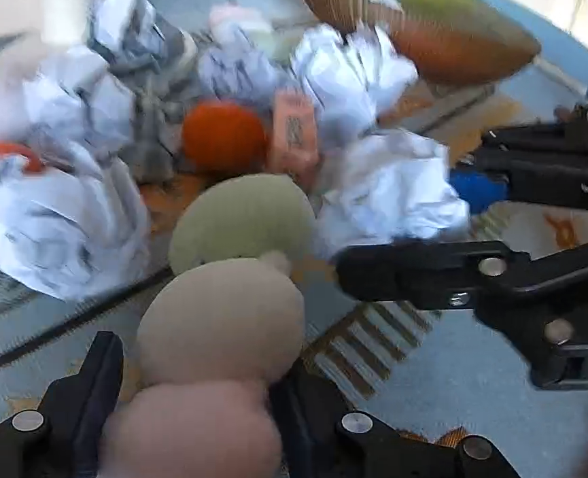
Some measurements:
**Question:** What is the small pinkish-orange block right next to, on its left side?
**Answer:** A round orange object

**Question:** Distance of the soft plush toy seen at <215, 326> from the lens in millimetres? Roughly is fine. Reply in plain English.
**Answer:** The camera depth at the soft plush toy seen at <215, 326> is 94 mm.

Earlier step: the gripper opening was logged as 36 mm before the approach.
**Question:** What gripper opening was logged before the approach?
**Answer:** The logged gripper opening was 36 mm.

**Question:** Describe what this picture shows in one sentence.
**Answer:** A close-up, slightly blurry view shows black gripper parts around a soft, rounded pink, cream and green object, with crumpled white paper and other small items on a patterned blue-grey surface.

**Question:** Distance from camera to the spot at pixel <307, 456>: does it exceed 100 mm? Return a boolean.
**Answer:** false

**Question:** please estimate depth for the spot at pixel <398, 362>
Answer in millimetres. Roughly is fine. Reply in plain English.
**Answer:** The range from the camera to the spot at pixel <398, 362> is 156 mm.

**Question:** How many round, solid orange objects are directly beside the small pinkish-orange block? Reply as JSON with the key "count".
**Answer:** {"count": 1}

